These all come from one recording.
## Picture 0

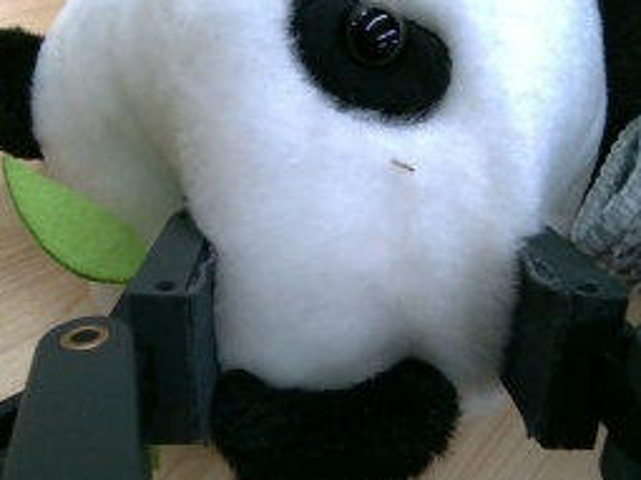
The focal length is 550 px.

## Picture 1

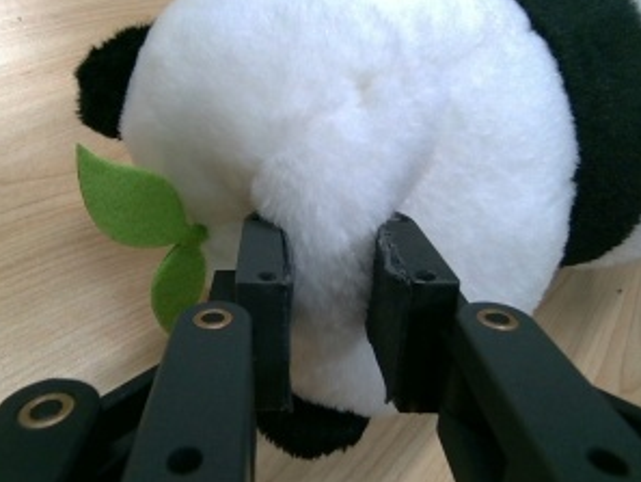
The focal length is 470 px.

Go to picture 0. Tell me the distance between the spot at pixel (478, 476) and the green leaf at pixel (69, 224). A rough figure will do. Estimated: 5in.
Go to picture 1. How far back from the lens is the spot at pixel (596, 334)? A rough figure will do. 9in, roughly.
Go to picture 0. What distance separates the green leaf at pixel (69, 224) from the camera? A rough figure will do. Roughly 4in.
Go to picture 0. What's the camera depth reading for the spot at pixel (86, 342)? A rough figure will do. About 3in from the camera.
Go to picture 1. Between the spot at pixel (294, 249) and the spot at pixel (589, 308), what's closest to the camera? Looks like the spot at pixel (294, 249).
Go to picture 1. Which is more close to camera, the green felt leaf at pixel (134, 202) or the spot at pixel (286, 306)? The spot at pixel (286, 306) is in front.
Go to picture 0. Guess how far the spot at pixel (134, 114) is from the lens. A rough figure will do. Estimated at 4in.
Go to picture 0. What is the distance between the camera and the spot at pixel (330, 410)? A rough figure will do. It's roughly 4in from the lens.
